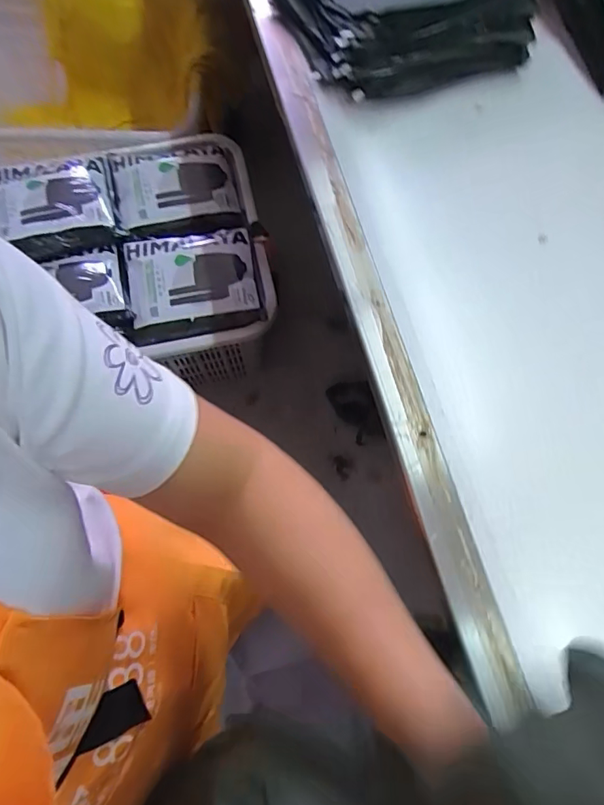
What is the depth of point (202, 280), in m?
1.08
